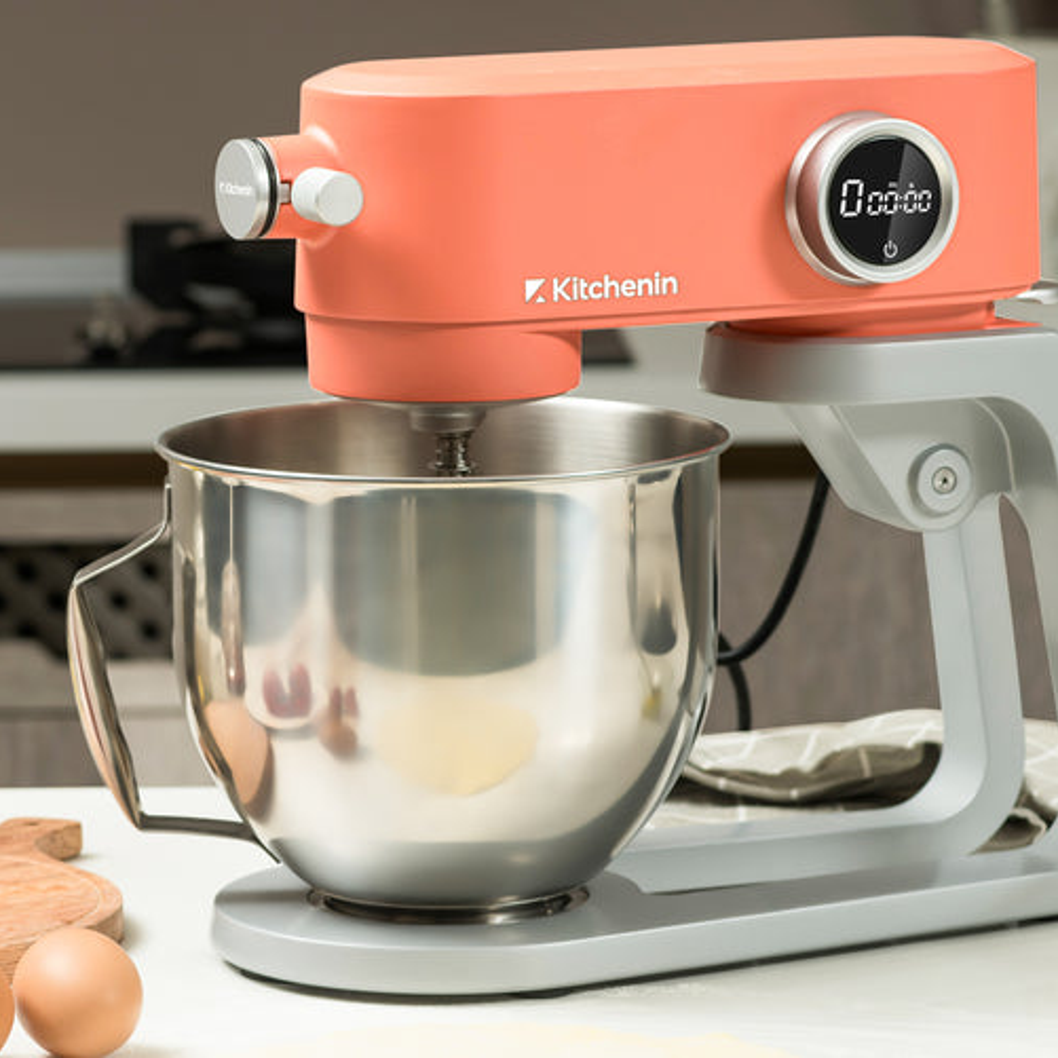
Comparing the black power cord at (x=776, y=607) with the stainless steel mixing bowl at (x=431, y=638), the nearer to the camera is the stainless steel mixing bowl.
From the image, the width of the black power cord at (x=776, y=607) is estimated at 0.8 cm.
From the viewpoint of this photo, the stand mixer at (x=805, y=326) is 148.2 cm away.
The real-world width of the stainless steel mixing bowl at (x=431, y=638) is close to 23.5 cm.
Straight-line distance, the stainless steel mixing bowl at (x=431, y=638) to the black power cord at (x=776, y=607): 31.0 cm.
